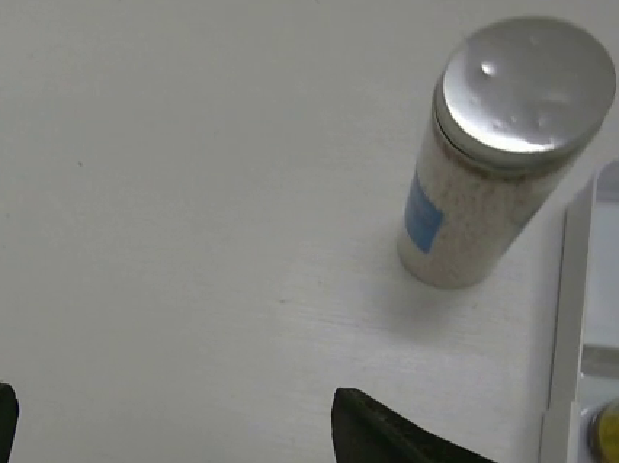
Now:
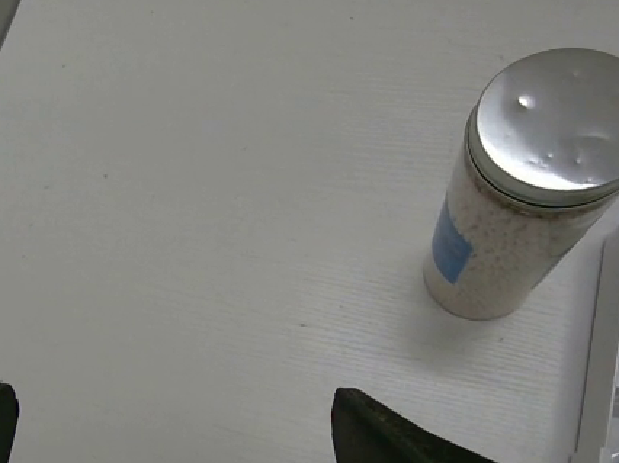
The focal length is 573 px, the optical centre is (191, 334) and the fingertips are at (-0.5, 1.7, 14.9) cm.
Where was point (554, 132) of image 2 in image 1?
[516, 97]
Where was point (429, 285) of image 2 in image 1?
[403, 257]
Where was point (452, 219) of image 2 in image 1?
[423, 189]
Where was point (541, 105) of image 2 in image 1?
[502, 71]
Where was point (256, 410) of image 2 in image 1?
[240, 388]
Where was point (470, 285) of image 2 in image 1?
[442, 253]
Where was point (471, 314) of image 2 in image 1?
[444, 283]
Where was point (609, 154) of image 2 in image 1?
[568, 116]
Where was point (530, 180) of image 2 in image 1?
[495, 144]
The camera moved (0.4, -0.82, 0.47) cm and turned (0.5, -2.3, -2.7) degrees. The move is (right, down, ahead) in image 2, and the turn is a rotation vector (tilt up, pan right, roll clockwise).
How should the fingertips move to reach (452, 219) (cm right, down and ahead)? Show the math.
Match in image 1: (423, 189)
Lens distortion: small, but the shift is too small to rely on once the turn is undone
Estimated depth ≈ 24.9 cm
Right of the camera ≈ 11.5 cm
Down from the camera ≈ -5.1 cm
Offset = (right, down, depth) - fingertips = (11.5, -5.1, 24.9) - (-0.5, 1.7, 14.9) = (12.0, -6.8, 10.0) cm
Between the fingers? no
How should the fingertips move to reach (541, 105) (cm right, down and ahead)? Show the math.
Match in image 1: (502, 71)
Lens distortion: small
Corrected for the turn = (502, 71) rotated by (-0.5, 2.3, 2.7) degrees = (543, 87)
Parallax in y = 87 - 105 = -18 px
Pixels from centre = 87 - 334 = -247 px
Depth = (focal length × move down - pixels from centre × move ahead) / parallax = (573 × (-0.82) - (-247) × 0.47) / (-18) = (-469.86 - (-116.09)) / (-18) = -353.77 / (-18) = 19.7 cm
Right of the camera ≈ 12.2 cm
Down from the camera ≈ -8.0 cm
Offset = (right, down, depth) - fingertips = (12.2, -8.0, 19.7) - (-0.5, 1.7, 14.9) = (12.7, -9.7, 4.8) cm
Between the fingers? no
